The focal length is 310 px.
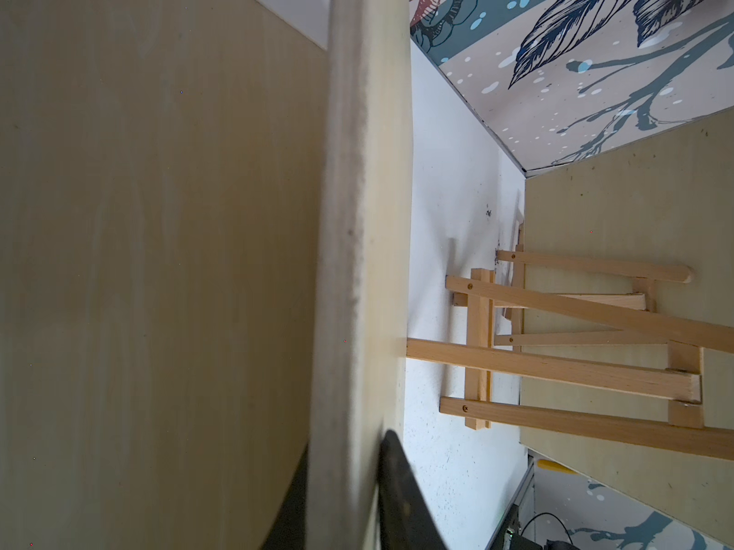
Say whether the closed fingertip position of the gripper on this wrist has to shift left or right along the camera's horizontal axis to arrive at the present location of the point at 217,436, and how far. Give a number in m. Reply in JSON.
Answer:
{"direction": "left", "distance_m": 0.081}

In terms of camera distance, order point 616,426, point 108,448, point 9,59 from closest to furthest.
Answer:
point 9,59 → point 108,448 → point 616,426

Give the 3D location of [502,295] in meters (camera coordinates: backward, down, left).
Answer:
(-0.382, 0.022, -0.161)

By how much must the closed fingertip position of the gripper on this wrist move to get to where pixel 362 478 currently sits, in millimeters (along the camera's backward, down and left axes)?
(41, -15, -5)

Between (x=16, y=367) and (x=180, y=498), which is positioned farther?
(x=180, y=498)

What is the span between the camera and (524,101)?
574 millimetres

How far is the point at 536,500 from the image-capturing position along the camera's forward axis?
0.892 meters

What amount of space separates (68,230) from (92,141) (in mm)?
39

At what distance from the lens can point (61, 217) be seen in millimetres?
123

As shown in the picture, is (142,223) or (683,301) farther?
(683,301)

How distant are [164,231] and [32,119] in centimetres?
6.2

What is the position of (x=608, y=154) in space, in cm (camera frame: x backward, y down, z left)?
(-48.1, -16.9, -35.8)

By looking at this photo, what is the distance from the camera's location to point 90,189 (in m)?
0.131

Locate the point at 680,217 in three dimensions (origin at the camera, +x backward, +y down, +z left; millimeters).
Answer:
(-405, -67, -384)

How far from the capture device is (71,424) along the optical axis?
0.127 metres

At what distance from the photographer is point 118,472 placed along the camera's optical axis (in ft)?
0.458

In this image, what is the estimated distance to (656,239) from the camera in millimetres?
423

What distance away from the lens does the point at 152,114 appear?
0.149m

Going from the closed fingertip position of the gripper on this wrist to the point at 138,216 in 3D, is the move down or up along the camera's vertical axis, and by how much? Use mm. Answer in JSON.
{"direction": "up", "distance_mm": 76}

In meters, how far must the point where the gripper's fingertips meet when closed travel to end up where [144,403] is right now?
0.117

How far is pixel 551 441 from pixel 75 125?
65.2 cm

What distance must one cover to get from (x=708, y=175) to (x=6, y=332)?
619 millimetres

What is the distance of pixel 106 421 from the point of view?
0.446 feet

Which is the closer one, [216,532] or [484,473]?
[216,532]

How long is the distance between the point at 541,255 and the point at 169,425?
57.4cm

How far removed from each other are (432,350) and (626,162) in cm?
40.5

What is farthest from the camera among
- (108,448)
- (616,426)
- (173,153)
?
(616,426)
